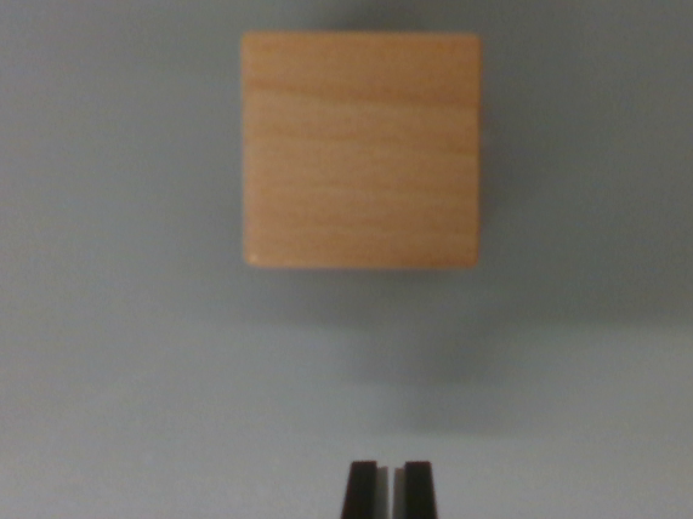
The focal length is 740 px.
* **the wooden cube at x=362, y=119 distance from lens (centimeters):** 13.7
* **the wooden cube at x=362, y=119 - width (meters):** 0.043
